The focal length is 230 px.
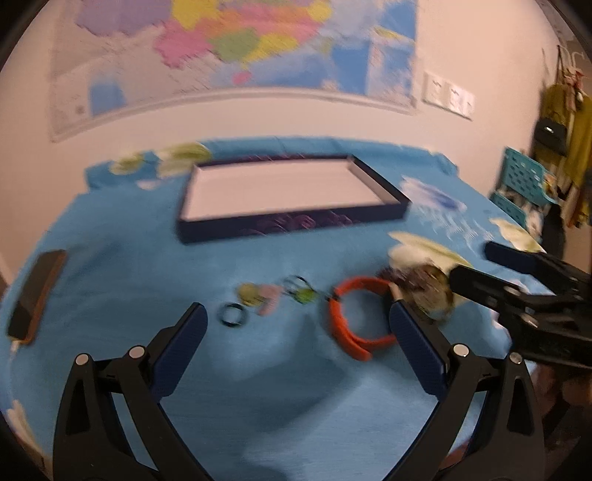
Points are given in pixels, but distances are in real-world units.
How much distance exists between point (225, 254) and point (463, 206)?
0.44 m

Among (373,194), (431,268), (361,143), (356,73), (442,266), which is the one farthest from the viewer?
(361,143)

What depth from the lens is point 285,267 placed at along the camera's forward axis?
21.8cm

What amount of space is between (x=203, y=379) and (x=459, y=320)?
22.6 centimetres

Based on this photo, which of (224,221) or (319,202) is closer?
(224,221)

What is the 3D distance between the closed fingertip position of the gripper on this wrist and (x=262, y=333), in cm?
5.4

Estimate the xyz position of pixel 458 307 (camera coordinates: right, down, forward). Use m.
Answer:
(0.164, 0.070, 0.181)

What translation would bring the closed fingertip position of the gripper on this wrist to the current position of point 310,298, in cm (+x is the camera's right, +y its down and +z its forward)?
(1.1, 1.5, 5.6)

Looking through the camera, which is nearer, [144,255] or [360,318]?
[360,318]

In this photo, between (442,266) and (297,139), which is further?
(297,139)

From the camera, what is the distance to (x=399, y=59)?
1.247 ft

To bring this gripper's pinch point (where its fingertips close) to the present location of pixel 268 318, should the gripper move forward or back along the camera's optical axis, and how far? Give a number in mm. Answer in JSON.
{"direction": "forward", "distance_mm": 40}

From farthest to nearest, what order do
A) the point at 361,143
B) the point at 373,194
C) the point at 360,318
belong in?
1. the point at 361,143
2. the point at 373,194
3. the point at 360,318

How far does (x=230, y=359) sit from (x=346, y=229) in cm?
19.9

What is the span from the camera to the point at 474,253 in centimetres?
25.0

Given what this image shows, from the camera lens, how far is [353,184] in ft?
1.25

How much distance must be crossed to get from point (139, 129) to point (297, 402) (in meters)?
0.53

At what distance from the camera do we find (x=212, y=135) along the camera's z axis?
1.367 feet

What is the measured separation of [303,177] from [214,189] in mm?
151

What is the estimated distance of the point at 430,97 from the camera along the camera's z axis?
452 mm

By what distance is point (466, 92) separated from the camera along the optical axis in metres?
0.45

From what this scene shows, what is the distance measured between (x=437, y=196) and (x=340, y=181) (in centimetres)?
20.1

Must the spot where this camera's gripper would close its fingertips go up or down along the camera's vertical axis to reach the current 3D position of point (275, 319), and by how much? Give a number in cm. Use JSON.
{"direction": "down", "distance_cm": 2.9}

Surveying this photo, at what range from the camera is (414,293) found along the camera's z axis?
0.651ft

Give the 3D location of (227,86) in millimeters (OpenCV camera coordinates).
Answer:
(-138, -302, 361)

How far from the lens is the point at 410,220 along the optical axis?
1.000 ft

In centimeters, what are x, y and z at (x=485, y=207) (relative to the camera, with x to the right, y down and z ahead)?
(42.4, -7.2, 38.2)
